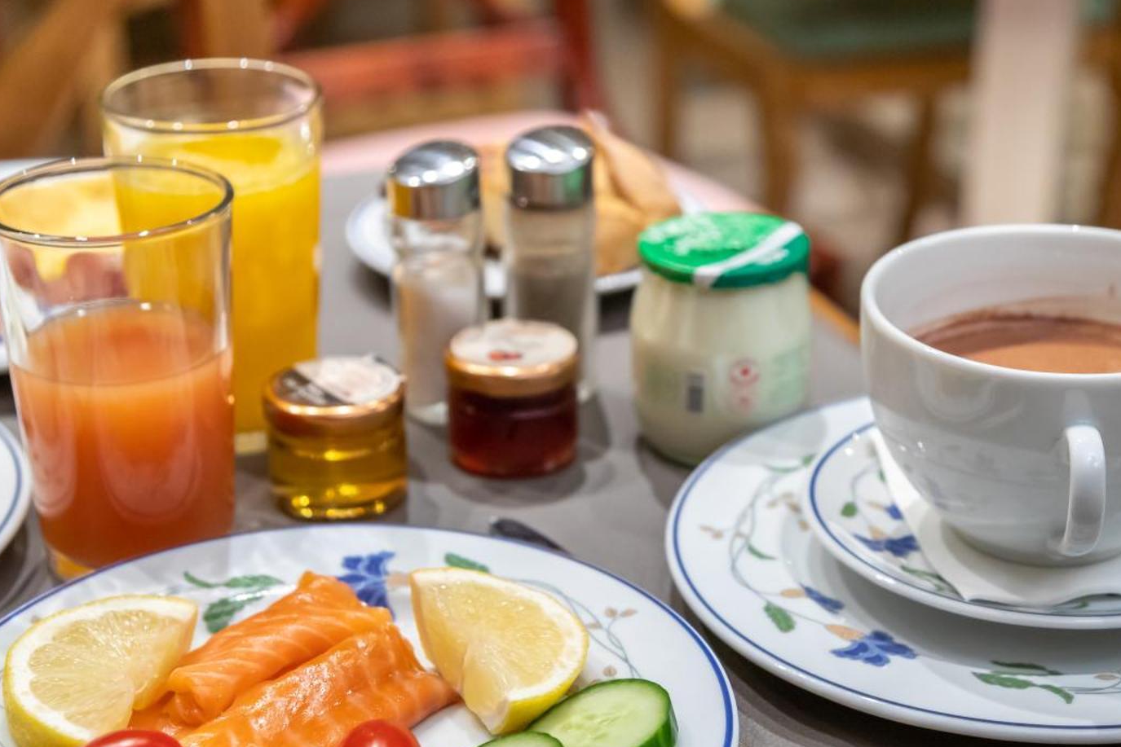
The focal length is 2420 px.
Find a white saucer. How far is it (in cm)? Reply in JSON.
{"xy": [909, 576], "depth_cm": 70.7}
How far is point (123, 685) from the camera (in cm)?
66.1
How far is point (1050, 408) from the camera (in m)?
0.663
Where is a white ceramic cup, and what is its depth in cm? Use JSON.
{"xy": [1059, 421], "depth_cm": 66.5}
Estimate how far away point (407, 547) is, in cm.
73.9
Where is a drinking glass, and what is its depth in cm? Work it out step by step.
Pixel: (118, 351)
Opposite edges: (99, 159), (138, 553)
Size in the image = sqrt((138 - 99)**2 + (553 - 159)**2) = 396 px
Real size ~ 12.2 cm
Depth = focal length * real size / size in the image = 2420 * 12.2 / 396 = 74.6 cm
